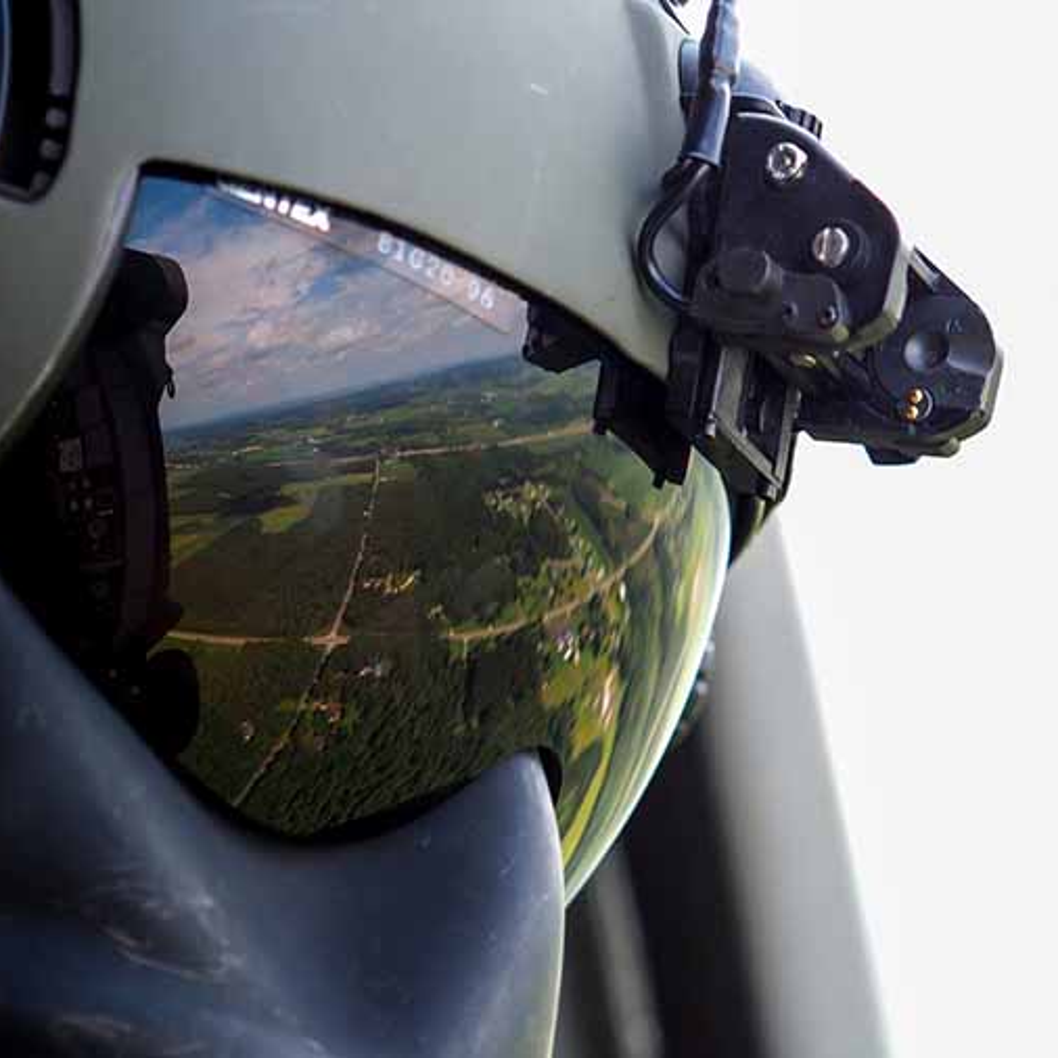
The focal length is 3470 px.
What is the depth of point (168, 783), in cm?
50.4
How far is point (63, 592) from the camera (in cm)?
50.2
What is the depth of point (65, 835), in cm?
49.0
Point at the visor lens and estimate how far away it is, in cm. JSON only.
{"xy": [400, 534], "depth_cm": 51.7}
